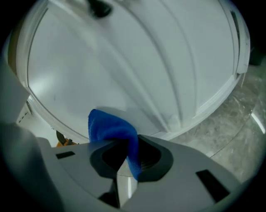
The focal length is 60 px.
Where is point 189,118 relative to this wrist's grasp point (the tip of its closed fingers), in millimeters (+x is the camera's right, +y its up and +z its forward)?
(153, 17, 24)

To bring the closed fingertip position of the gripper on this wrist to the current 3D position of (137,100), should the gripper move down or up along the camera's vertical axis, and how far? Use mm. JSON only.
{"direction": "up", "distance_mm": 58}

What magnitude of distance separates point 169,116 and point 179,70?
0.284ft

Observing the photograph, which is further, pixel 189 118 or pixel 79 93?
pixel 189 118

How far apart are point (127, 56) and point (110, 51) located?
0.69 inches

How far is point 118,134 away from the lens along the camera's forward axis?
87mm

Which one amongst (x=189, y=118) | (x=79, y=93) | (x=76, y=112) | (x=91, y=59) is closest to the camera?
(x=91, y=59)

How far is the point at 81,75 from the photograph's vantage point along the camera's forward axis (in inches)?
2.32

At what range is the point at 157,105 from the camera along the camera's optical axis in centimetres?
9.4

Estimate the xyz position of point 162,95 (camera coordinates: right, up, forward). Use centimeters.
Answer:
(4.2, 1.3, 8.3)

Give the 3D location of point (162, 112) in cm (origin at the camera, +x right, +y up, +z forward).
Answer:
(5.3, -1.4, 10.5)

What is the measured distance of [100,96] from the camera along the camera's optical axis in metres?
0.079

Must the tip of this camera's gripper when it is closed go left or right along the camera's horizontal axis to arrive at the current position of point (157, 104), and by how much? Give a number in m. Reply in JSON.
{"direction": "right", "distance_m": 0.044}

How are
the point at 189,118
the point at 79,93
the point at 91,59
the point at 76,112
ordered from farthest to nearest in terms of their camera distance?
the point at 189,118 > the point at 76,112 > the point at 79,93 > the point at 91,59

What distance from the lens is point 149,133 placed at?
150mm

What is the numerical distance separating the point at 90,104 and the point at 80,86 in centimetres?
3.2

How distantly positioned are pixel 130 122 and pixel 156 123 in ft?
0.179

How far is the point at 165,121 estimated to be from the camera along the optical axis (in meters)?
0.125

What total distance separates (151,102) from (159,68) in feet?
0.153

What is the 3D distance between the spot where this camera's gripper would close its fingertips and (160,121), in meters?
0.067

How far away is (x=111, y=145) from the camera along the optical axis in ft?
0.210

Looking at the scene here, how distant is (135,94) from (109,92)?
34mm

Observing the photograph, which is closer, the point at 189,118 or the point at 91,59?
the point at 91,59

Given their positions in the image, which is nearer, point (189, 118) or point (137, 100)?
point (137, 100)

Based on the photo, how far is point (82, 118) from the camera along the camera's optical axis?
0.103m

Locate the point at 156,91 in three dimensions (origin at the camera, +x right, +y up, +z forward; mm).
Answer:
(31, 17, 79)

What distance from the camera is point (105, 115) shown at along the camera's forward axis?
0.098 m
